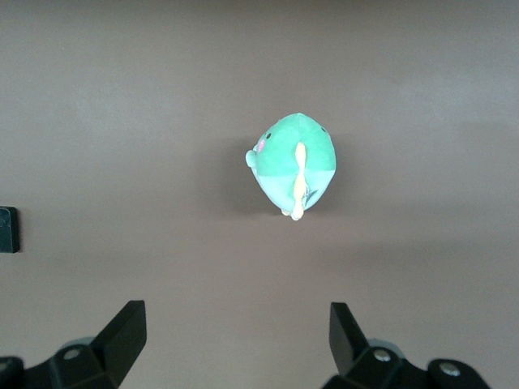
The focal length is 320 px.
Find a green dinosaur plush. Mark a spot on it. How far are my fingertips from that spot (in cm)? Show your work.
Where the fingertips would meet: pixel (240, 309), depth ≈ 16.4 cm
Green dinosaur plush: pixel (293, 164), depth ≈ 37.2 cm
Ahead = object depth − fingertip depth = 37.2 − 16.4 = 20.8 cm
Right of the fingertips ≈ 4.8 cm
Down from the fingertips ≈ -9.7 cm
Straight-line distance = √(ahead² + right² + down²) = √(20.8² + 4.8² + (-9.7)²) = 23.4 cm
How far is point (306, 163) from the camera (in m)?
0.369
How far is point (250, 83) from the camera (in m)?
0.530
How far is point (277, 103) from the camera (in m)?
0.535
